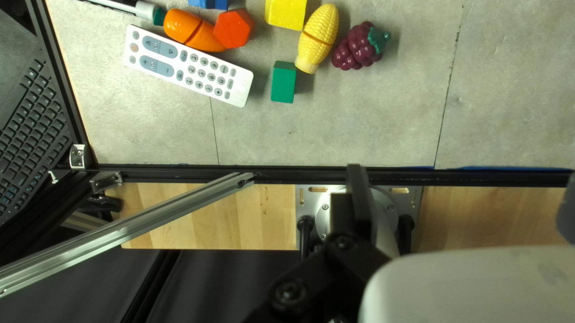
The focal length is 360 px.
In which direction, leftward or rightward from the camera, would a sideways sweep of the toy corn bring it into contact with the remote? Leftward
With x increasing toward the image's left edge, which of the remote or the toy corn has the larger x? The remote
